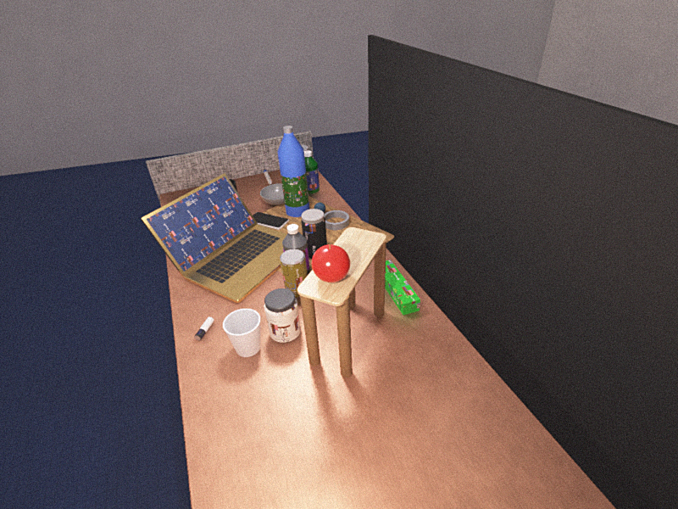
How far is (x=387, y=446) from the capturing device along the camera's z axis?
2.560 ft

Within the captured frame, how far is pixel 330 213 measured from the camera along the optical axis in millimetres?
1450

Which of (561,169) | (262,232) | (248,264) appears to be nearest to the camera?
(561,169)

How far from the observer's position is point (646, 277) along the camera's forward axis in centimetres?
83.5

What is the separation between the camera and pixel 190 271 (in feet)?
4.03

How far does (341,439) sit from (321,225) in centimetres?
60.1

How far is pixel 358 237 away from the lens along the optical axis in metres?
0.94

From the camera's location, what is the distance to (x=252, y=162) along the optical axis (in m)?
1.75

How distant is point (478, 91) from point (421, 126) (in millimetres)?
333

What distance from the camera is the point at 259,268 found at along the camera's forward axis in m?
1.22

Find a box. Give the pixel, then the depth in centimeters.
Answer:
(400, 290), 107.6 centimeters

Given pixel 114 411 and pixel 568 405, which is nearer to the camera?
pixel 568 405

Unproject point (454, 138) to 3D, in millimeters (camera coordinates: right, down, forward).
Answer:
(368, -368, 1309)

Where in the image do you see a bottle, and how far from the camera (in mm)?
[311, 173], 1571 mm

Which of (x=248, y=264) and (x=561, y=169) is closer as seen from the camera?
(x=561, y=169)

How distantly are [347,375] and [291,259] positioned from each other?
33.3cm

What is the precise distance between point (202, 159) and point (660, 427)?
65.13 inches

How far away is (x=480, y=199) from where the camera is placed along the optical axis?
49.93 inches

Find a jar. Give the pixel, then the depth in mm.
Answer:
(313, 230), 1199 mm

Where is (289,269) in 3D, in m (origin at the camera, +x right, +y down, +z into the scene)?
(-0.129, 0.038, 1.068)

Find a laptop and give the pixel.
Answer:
(217, 240)
